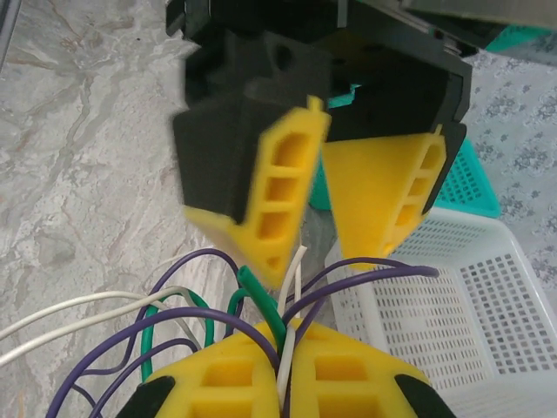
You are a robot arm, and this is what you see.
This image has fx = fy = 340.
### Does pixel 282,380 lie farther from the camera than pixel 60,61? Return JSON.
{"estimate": false}

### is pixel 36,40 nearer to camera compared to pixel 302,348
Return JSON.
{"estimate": false}

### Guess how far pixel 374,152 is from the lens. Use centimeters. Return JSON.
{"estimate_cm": 14.1}

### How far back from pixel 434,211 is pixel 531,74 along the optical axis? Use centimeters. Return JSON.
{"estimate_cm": 12.7}

